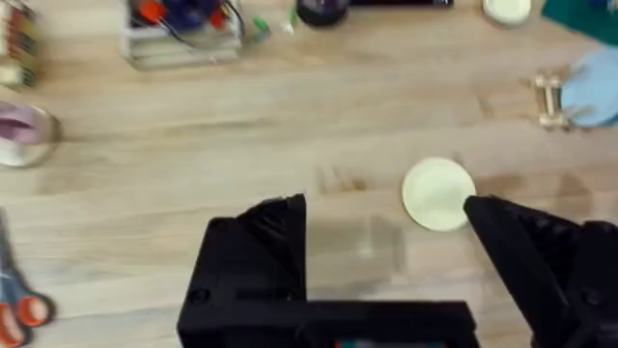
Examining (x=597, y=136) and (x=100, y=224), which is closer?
(x=100, y=224)

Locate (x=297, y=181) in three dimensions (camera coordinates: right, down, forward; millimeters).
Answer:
(-13, 6, 557)

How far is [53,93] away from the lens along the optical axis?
1.912 feet

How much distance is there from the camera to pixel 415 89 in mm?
593

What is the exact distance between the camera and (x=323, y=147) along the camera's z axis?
0.570 metres

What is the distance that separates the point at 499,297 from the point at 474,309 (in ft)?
0.142

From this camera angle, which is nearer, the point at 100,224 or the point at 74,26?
the point at 100,224

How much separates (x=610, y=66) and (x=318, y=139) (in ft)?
1.426

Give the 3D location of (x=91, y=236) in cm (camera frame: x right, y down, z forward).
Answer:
(-32.7, 8.9, 53.5)

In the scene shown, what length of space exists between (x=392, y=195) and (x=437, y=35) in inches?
11.79

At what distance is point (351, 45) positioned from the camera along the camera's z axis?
0.610 metres

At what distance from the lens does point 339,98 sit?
588 millimetres

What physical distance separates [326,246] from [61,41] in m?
0.570

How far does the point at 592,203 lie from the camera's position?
0.556 metres

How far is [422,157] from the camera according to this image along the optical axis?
56.8cm

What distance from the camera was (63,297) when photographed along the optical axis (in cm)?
51.7

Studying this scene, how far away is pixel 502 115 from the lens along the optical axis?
1.917ft

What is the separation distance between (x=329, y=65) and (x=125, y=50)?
33.2cm

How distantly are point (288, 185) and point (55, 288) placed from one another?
1.234ft

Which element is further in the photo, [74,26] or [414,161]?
[74,26]

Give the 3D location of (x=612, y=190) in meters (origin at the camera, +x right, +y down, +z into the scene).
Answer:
(0.489, 0.021, 0.561)
